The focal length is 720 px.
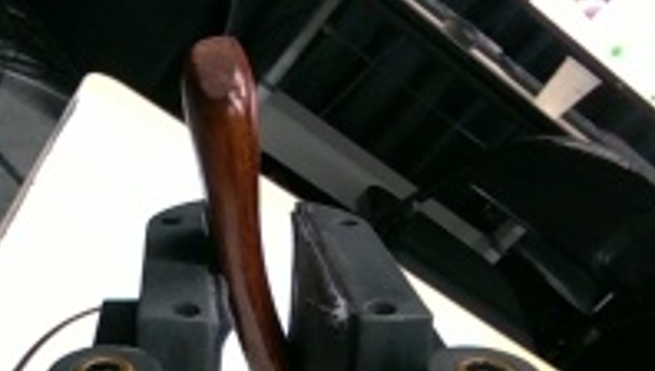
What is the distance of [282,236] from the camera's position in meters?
0.412

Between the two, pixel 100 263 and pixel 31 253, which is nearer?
pixel 31 253

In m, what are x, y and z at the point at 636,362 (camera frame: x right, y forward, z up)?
(0.614, 1.534, -0.362)

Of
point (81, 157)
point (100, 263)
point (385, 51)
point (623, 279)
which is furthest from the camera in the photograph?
point (385, 51)

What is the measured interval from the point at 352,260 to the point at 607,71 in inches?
72.37

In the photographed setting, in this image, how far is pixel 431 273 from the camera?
130.5cm

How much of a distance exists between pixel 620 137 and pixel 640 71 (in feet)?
1.575

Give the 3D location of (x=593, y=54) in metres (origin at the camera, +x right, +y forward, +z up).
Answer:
(0.588, 1.787, 0.287)

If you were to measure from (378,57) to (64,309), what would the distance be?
6.423ft

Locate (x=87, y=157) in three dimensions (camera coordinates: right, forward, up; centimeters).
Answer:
(-11.4, 33.1, 1.4)

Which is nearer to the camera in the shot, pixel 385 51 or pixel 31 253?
pixel 31 253

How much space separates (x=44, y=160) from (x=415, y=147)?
2001 mm

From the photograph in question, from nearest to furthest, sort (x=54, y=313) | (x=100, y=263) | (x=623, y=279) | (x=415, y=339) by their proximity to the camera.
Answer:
(x=415, y=339), (x=54, y=313), (x=100, y=263), (x=623, y=279)

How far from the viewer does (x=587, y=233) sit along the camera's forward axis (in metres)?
1.260

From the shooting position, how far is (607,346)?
5.022ft

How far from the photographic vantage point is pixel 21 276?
0.235m

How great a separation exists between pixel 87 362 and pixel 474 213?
2.014 meters

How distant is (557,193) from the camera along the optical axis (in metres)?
1.197

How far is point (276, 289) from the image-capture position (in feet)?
1.167

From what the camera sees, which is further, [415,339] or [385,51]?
[385,51]

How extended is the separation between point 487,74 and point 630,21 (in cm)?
65.8

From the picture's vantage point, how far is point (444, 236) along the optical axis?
5.108 feet

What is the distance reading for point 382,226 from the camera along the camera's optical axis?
1289mm
